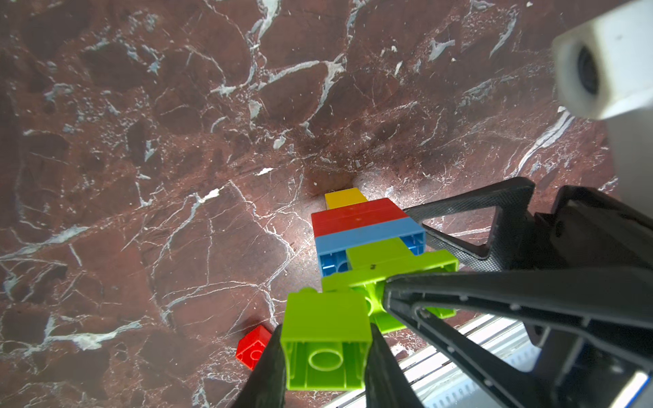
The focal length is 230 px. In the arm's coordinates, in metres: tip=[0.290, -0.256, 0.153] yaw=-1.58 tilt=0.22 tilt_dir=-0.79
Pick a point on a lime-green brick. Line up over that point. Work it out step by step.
Lime-green brick: pixel (325, 318)
Where the gripper would land: (326, 333)
Gap right in the picture ≈ -0.002 m
Gap up in the picture ≈ 0.014 m
Picture right, in the arm's axes = (cos(yaw), sin(yaw)) = (cos(-1.58), sin(-1.58)) = (-0.009, -1.000)
Picture up, in the arm's axes = (-sin(yaw), cos(yaw)) = (1.000, -0.009)
Move = gap right × picture right + gap up × picture up = -0.002 × (-0.009, -1.000) + 0.014 × (1.000, -0.009) = (0.014, 0.002) m
New position = tip + move = (0.290, -0.256) + (0.014, 0.002) = (0.304, -0.254) m
Distance to move = √(0.014² + 0.002²) = 0.014 m
Lined up before moving (within 0.02 m)? 0.014 < 0.02, so yes
